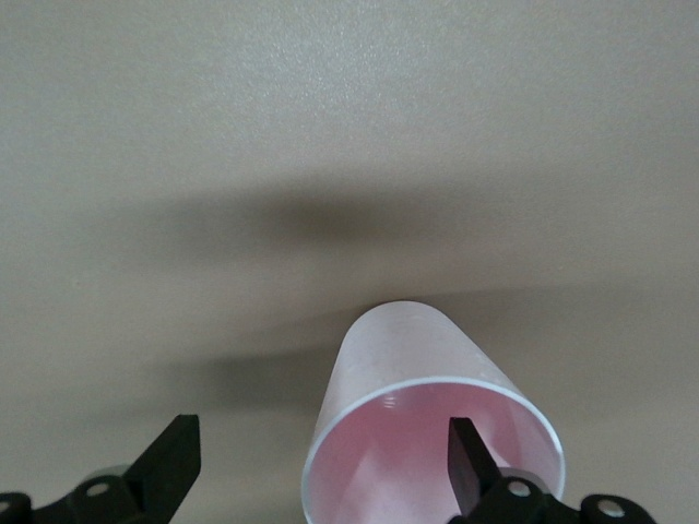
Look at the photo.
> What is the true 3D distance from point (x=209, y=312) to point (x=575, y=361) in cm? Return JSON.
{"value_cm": 17.5}
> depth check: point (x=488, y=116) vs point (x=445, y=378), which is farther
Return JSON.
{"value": "point (x=488, y=116)"}
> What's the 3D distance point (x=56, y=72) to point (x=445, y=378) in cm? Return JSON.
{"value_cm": 17.9}
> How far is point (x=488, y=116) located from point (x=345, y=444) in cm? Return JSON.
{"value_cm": 14.3}
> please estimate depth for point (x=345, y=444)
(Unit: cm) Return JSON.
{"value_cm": 16.8}
